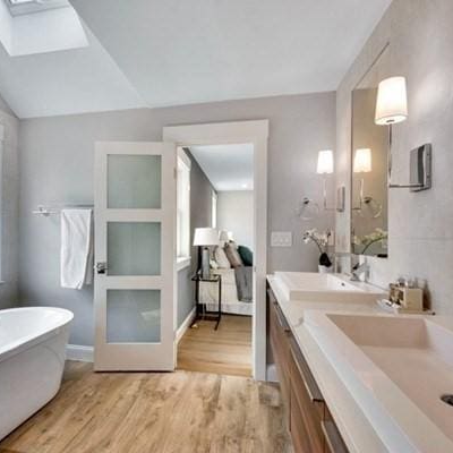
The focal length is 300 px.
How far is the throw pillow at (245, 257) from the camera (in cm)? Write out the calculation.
Edges: (242, 245), (250, 266)
Physical size ≈ 40.2 cm
Apparent size = √((250 − 242)² + (266 − 245)²) = 22 px
Depth = focal length × physical size / apparent size = 300 × 40.2 / 22 = 548.2 cm
